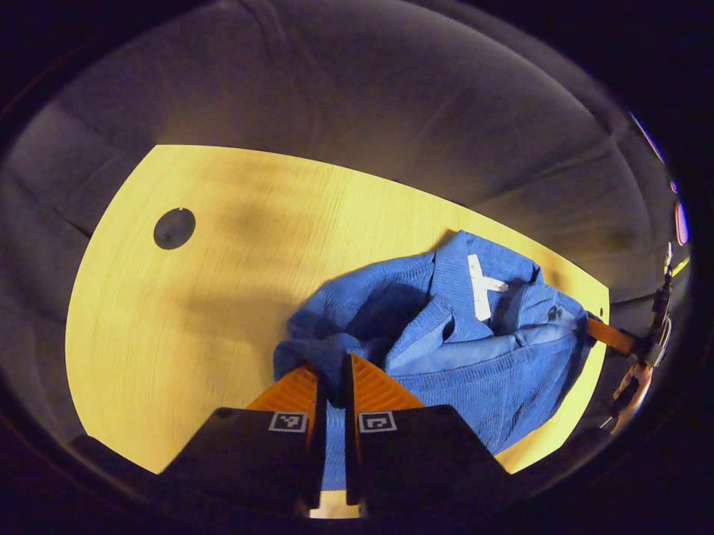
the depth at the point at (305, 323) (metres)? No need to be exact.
0.21 m.
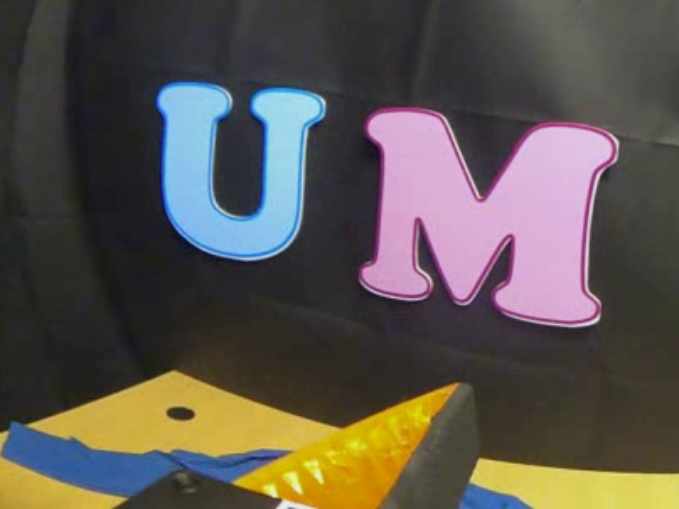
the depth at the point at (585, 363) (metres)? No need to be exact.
0.72 m.
